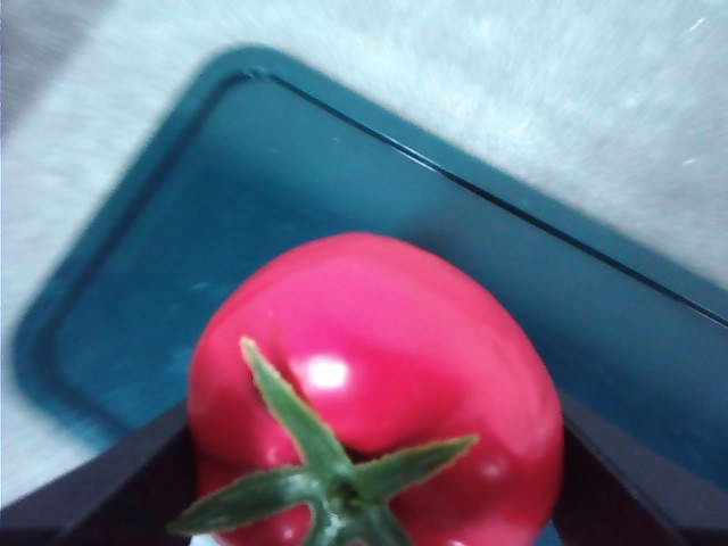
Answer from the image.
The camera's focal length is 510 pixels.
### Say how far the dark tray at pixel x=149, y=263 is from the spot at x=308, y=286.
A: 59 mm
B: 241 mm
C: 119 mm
C

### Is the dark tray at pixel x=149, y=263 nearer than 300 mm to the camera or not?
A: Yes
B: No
A

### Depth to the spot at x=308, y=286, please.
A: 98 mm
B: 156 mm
A

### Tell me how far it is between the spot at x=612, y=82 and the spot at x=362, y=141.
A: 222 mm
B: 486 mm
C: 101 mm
C

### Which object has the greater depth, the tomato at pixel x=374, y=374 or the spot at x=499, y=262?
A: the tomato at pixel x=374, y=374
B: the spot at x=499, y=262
B

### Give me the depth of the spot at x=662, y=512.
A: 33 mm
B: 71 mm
B

